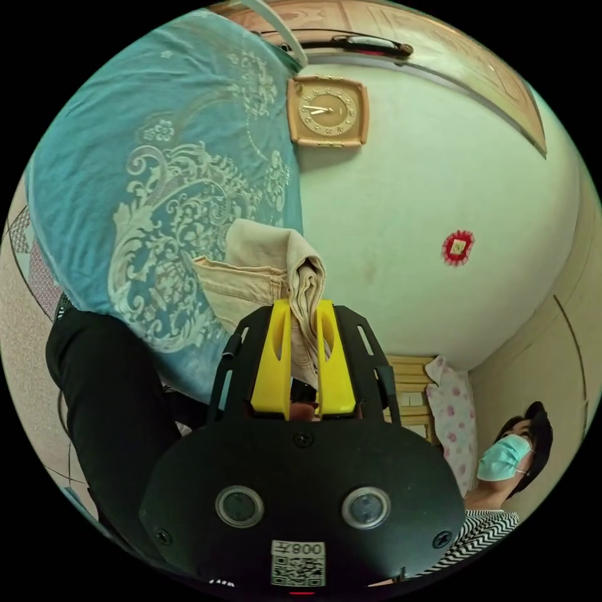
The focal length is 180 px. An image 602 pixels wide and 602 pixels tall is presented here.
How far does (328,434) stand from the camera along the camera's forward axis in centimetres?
4.9

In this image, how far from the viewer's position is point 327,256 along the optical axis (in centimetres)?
189.4
